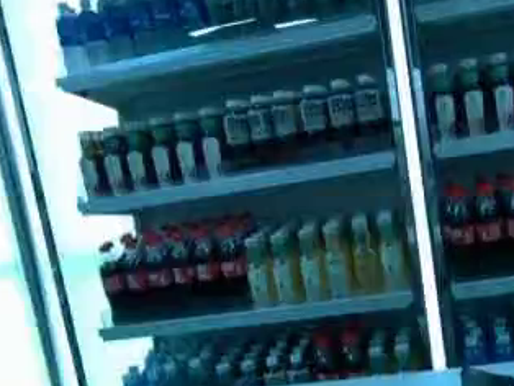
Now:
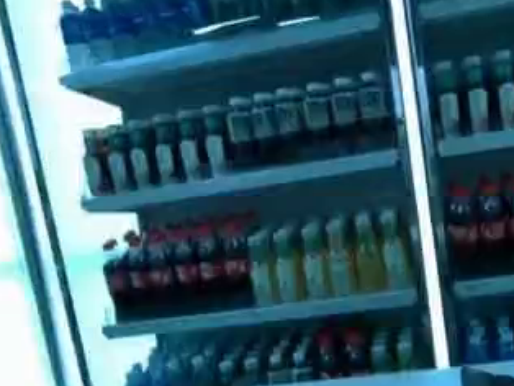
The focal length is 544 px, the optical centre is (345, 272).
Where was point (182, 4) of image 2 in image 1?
[179, 6]
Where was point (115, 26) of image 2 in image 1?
[111, 29]
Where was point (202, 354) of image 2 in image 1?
[199, 356]
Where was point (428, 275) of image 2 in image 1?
[424, 276]
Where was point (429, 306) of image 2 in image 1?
[426, 307]
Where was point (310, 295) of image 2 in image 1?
[307, 296]
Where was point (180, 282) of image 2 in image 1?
[177, 284]
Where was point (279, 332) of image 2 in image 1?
[275, 334]
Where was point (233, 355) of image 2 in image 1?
[230, 357]
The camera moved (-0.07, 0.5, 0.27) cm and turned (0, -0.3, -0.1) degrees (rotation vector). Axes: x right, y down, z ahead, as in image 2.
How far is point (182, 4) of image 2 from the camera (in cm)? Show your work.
In image 1: (179, 6)
Lens distortion: small
With the camera's turn undone = (179, 6) rotated by (0, 0.3, 0.1) degrees = (183, 6)
Parallax in y = 6 - 4 = 2 px, too small to triangulate
Estimated depth ≈ 145.6 cm
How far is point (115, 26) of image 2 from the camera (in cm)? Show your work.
In image 1: (111, 29)
Lens distortion: small
With the camera's turn undone = (111, 29) rotated by (0, 0.3, 0.1) degrees = (115, 29)
Parallax in y = 29 - 26 = 3 px, too small to triangulate
Estimated depth ≈ 149.5 cm
